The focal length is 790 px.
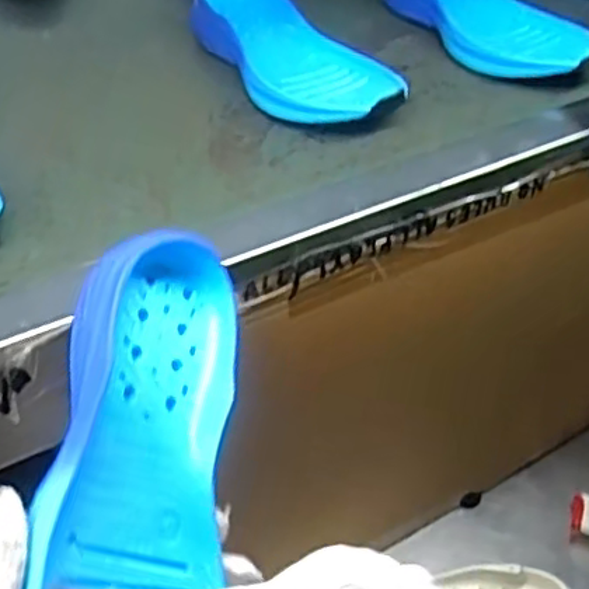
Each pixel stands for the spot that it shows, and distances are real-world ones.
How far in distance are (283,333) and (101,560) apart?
0.319m

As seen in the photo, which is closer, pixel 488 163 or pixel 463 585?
pixel 488 163

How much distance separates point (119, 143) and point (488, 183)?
263 mm

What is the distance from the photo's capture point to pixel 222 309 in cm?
40.9

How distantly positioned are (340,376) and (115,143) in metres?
0.260

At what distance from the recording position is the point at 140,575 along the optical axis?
35.0cm

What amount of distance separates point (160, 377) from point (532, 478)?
1.911 feet

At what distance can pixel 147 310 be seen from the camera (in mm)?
395

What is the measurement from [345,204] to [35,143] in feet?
0.748

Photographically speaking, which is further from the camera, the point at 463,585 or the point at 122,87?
the point at 463,585

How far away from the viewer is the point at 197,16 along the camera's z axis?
68.5 centimetres

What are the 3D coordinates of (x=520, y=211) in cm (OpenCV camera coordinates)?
(16.6, -6.1, 58.1)

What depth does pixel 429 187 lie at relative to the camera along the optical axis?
53.0 centimetres

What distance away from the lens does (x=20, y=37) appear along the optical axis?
705 millimetres

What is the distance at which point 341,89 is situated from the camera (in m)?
0.598

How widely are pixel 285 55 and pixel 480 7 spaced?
201mm

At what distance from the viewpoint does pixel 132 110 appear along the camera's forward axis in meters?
0.606

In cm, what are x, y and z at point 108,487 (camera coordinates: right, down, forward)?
(-8.3, 8.6, 35.6)

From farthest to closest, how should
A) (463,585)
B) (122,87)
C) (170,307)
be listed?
(463,585), (122,87), (170,307)

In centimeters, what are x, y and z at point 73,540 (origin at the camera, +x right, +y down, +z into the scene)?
(-9.3, 10.4, 33.7)

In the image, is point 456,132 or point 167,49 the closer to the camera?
point 456,132

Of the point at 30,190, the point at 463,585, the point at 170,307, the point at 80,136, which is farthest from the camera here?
the point at 463,585

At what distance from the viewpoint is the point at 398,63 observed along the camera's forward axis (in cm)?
66.7
